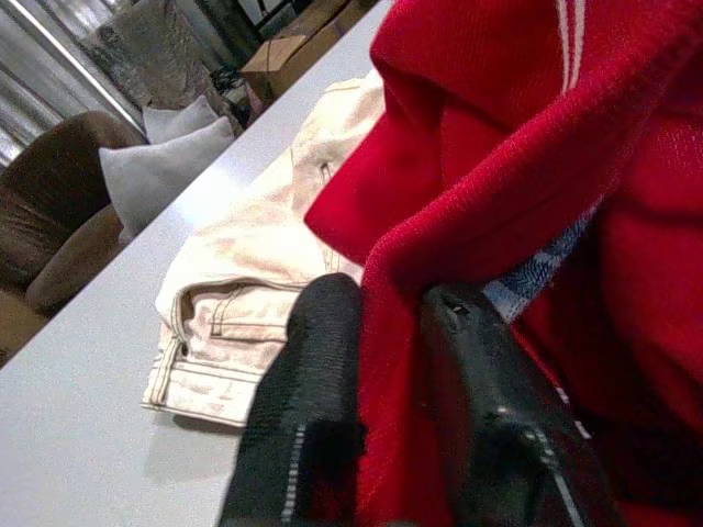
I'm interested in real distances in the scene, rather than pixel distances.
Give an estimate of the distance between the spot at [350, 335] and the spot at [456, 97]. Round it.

approx. 0.07 meters

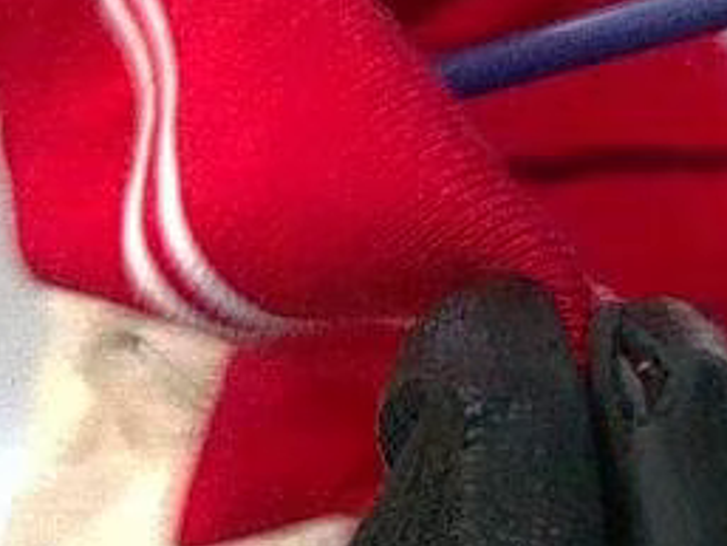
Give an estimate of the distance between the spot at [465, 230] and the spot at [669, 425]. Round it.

approx. 0.03 meters

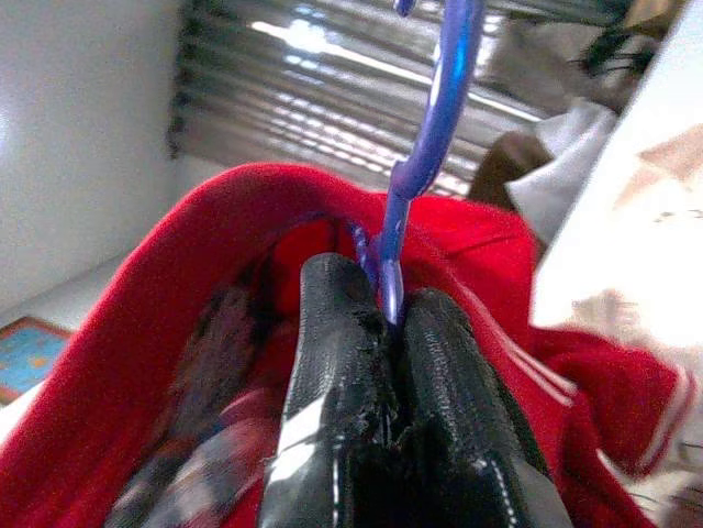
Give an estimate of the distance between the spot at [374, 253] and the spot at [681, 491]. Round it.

approx. 0.21 meters

